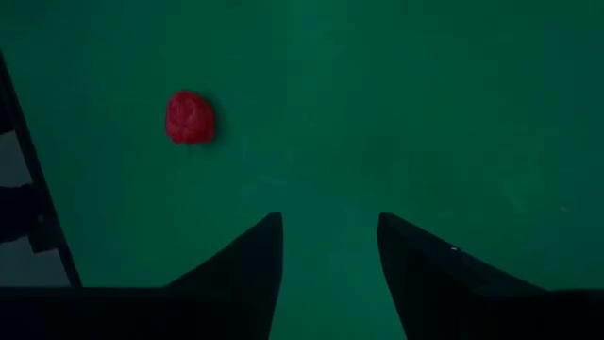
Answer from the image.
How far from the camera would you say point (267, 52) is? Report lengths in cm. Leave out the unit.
20.6
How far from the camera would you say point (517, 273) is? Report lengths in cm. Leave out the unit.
18.9
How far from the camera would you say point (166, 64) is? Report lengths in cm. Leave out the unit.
22.2
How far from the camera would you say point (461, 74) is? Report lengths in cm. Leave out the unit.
18.3
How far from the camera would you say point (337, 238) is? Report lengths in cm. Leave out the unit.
21.0
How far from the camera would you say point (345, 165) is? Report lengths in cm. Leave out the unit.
20.3
